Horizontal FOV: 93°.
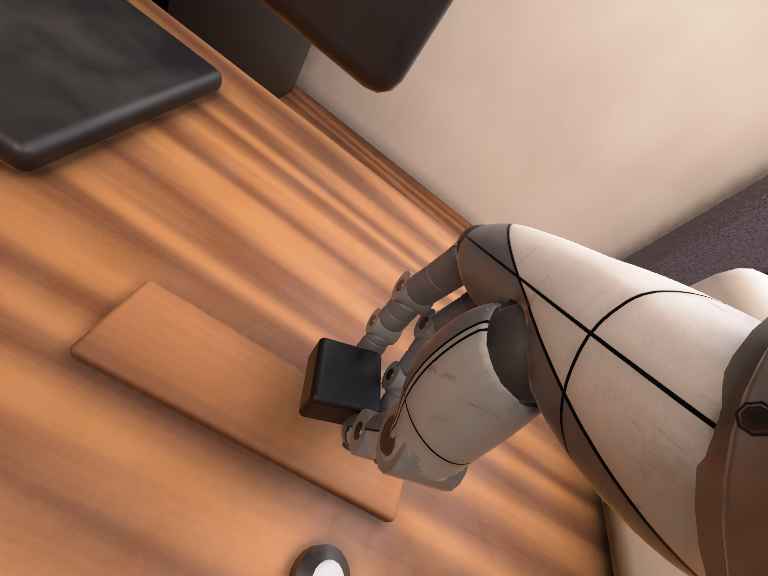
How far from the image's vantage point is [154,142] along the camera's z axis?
25.2 centimetres

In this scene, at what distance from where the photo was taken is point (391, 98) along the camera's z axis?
90.9 cm

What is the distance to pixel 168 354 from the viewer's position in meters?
0.177

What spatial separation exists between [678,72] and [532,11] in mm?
321

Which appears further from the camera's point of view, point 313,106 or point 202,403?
point 313,106

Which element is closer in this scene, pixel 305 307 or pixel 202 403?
pixel 202 403

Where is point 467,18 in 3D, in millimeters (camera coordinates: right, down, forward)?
(177, -571, 765)

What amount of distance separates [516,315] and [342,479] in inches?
5.99

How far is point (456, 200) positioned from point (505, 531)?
912 millimetres

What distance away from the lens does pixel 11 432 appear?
0.141 m

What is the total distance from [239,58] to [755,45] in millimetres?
941

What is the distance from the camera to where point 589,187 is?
0.923 metres

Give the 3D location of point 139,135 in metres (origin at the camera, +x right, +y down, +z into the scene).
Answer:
(-0.168, -0.105, 0.248)

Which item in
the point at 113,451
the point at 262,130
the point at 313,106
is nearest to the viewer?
the point at 113,451

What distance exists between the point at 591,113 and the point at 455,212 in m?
0.396

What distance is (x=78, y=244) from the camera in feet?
0.625

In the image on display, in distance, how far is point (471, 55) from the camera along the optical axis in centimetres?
80.6

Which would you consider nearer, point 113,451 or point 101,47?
point 113,451

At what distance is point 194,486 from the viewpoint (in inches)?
6.43

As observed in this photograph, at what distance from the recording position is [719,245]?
0.816 metres

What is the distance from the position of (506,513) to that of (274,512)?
0.535 ft

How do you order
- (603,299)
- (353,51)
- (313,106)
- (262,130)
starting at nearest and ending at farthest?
(603,299), (353,51), (262,130), (313,106)

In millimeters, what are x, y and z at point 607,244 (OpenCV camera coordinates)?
(624, -122, 1009)
